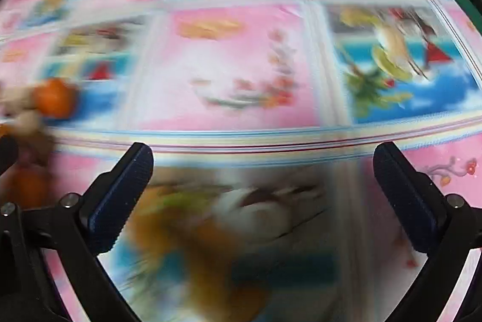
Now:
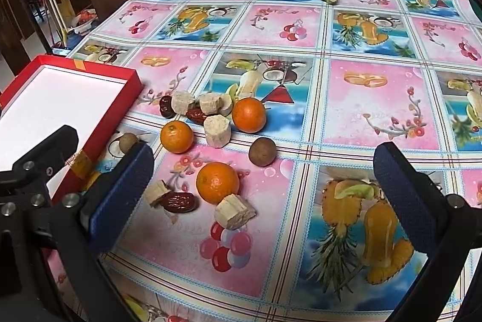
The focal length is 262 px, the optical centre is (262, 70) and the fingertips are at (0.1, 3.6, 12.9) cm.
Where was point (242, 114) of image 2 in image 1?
[43, 101]
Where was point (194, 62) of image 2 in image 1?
[39, 48]
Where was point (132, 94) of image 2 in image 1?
out of view
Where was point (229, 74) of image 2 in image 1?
[62, 55]
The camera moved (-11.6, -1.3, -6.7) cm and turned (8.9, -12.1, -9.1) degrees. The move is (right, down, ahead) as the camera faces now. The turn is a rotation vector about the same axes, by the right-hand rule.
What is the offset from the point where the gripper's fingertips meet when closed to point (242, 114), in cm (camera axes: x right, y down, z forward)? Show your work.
Match in image 1: (43, 101)
Lens distortion: too large to triangulate
Depth by eye ~ 24.1 cm
Right of the camera = (x - centre x) * depth / focal length = (242 - 262) * 24.1 / 262 = -1.8 cm
Down from the camera = (y - centre y) * depth / focal length = (114 - 70) * 24.1 / 262 = 4.0 cm
Offset = (right, down, depth) - fingertips = (-1.8, 4.0, 24.1) - (0.1, 3.6, 12.9) = (-1.9, 0.4, 11.2) cm
Between the fingers? no
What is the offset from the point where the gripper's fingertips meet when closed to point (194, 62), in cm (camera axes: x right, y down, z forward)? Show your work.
Match in image 1: (39, 48)
Lens distortion: too large to triangulate
Depth by eye ~ 35.2 cm
Right of the camera ~ -9.4 cm
Down from the camera ~ -1.1 cm
Offset = (right, down, depth) - fingertips = (-9.4, -1.1, 35.2) - (0.1, 3.6, 12.9) = (-9.5, -4.7, 22.3) cm
Between the fingers? no
